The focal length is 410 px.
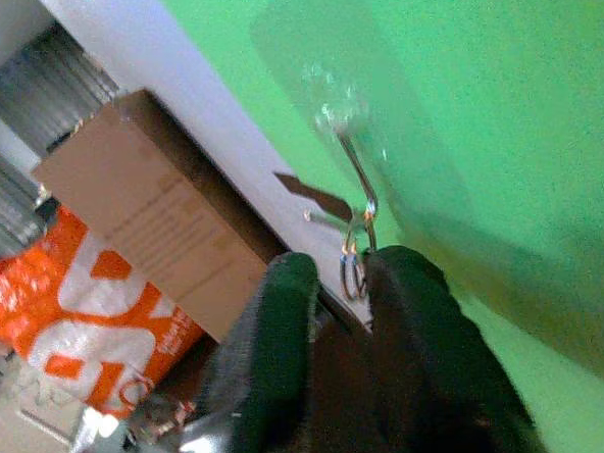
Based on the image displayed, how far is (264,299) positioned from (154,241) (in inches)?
22.15

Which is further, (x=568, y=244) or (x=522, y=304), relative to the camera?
(x=522, y=304)

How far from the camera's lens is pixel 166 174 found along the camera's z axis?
1.851 feet

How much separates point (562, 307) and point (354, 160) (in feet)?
0.176

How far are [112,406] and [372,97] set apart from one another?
2.551ft

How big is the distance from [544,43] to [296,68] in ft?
0.206

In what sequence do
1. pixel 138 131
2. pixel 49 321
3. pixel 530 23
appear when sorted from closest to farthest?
pixel 530 23 < pixel 138 131 < pixel 49 321

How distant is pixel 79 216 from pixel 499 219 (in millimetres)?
620

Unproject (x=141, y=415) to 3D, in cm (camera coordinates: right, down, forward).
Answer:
(-26.4, 31.0, 67.7)

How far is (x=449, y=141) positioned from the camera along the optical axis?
7.1 centimetres

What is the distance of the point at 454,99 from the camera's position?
0.208 ft

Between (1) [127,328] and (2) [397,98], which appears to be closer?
(2) [397,98]

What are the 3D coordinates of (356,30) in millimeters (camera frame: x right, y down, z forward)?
(9, -34, 71)

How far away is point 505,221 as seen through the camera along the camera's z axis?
0.239 ft

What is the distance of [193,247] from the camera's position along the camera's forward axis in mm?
604

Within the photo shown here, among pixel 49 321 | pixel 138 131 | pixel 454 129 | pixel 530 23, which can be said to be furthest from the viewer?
pixel 49 321

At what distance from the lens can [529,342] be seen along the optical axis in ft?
0.323

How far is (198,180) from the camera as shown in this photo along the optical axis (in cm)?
59.6

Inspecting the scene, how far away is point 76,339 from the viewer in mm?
664

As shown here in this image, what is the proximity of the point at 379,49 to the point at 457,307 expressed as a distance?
0.048 m

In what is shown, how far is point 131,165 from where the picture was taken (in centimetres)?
55.8

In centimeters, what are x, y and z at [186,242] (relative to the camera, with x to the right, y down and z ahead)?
(-16.8, 2.3, 60.1)

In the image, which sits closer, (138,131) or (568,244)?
(568,244)
